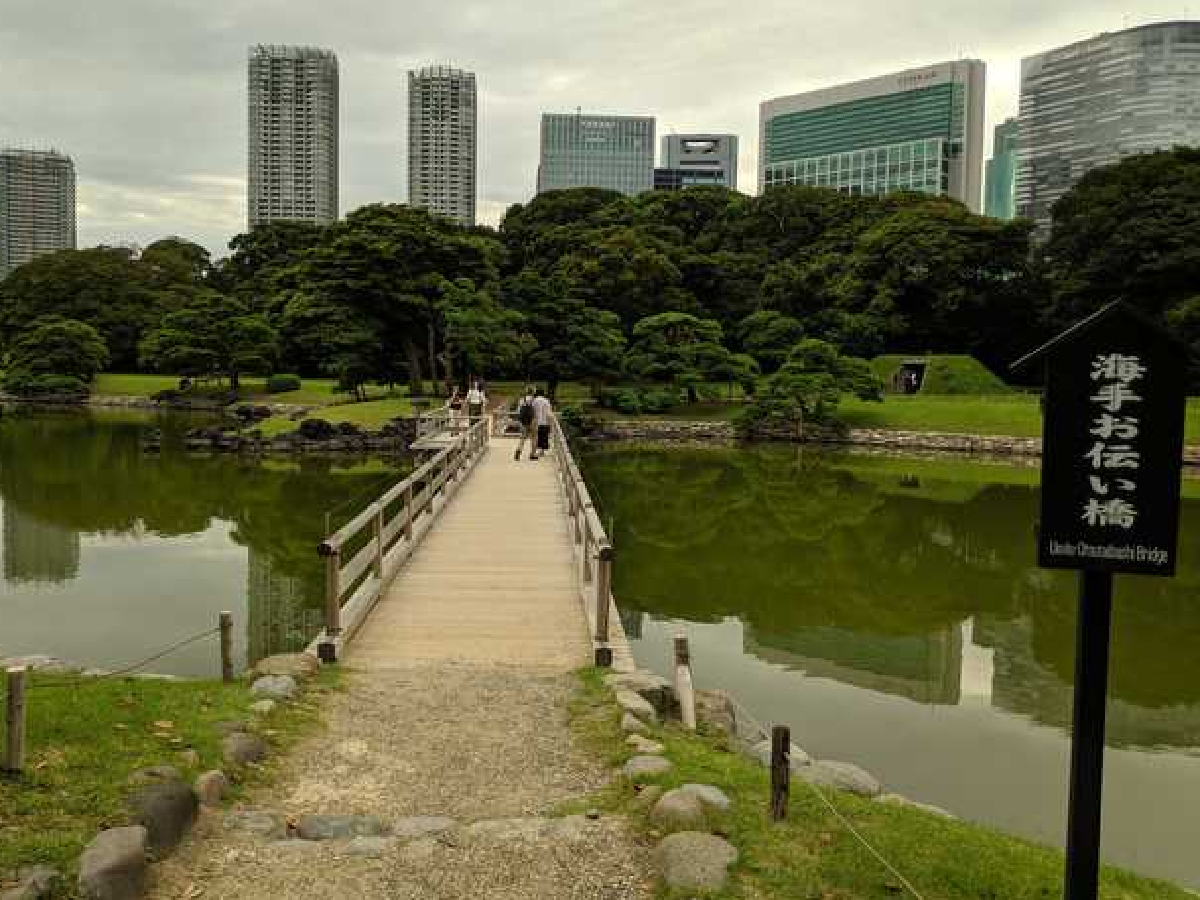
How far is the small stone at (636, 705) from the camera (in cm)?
590.2
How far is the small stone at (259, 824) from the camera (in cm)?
441.6
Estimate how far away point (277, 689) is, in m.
6.098
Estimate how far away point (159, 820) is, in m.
4.184
